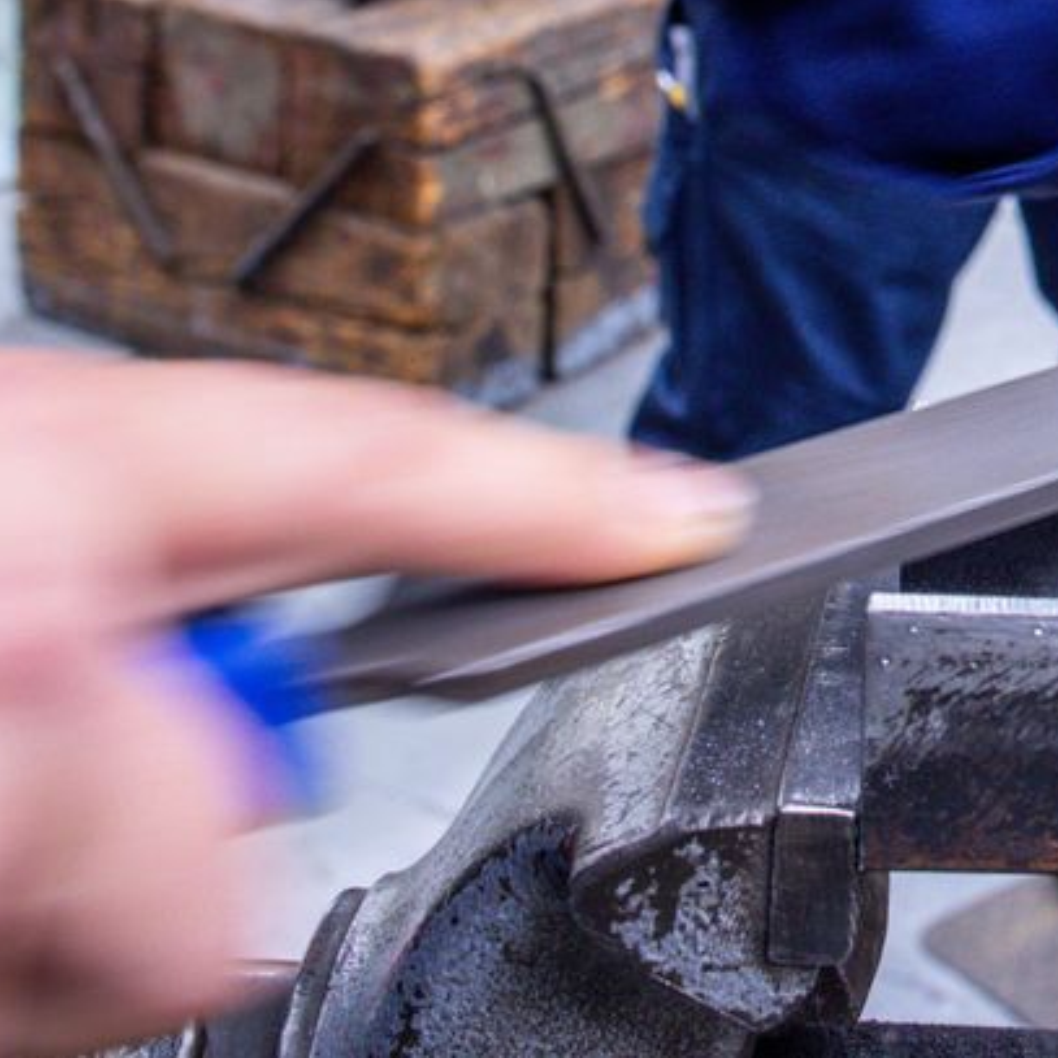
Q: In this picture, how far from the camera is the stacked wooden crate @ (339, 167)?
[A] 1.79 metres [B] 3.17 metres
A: [B]
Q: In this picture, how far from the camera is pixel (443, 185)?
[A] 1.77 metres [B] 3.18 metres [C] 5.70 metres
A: [B]
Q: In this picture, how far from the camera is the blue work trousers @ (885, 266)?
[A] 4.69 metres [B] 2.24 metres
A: [B]
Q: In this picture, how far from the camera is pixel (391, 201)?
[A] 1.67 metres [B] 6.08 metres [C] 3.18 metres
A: [C]
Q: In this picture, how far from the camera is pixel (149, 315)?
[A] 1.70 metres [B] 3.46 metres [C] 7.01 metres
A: [B]
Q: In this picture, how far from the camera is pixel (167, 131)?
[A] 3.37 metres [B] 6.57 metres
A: [A]
